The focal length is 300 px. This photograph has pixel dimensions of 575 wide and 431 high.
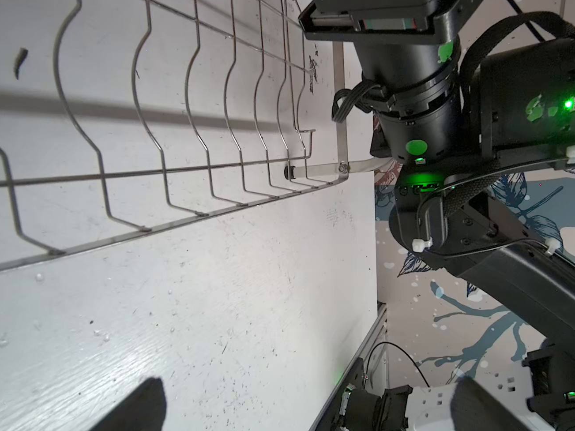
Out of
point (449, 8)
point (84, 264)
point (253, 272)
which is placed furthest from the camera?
point (253, 272)

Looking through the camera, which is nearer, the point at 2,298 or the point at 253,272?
the point at 2,298

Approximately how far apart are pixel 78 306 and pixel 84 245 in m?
0.03

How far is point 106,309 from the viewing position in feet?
0.66

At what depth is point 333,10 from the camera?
0.16 meters

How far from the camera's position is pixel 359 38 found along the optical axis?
161mm

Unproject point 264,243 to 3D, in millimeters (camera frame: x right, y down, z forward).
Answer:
(-25, 30, 337)

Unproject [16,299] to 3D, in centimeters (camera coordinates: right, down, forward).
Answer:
(-14.0, 4.1, 16.4)

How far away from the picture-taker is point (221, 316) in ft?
0.94

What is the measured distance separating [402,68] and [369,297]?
583 millimetres

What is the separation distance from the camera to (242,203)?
30.6 cm

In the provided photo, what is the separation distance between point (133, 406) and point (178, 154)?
18.9 centimetres

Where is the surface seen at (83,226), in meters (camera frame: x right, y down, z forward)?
(-0.122, 0.006, 0.189)

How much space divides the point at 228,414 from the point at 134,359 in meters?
0.13

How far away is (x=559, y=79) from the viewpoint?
15.5cm

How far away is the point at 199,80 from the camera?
9.97 inches

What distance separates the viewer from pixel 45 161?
171 millimetres

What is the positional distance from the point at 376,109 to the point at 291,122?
191mm

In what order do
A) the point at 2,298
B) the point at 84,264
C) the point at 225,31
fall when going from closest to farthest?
the point at 2,298 → the point at 84,264 → the point at 225,31

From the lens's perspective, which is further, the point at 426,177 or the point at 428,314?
the point at 428,314

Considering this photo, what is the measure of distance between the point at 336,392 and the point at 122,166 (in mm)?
487

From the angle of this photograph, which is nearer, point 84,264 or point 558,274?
point 84,264

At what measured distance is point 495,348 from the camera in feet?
2.18
